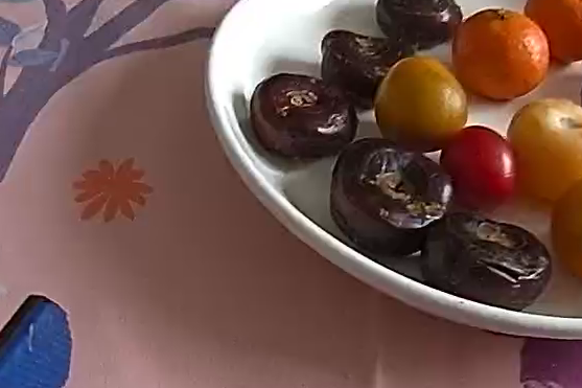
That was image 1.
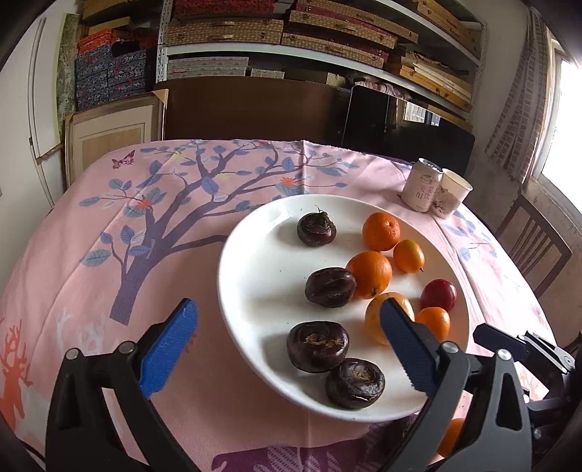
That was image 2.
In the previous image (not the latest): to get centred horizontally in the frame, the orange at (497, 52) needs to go left.
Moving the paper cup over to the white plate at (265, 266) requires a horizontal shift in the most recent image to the left.
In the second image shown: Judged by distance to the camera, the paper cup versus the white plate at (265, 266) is farther.
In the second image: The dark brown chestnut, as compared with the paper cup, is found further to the left in the image.
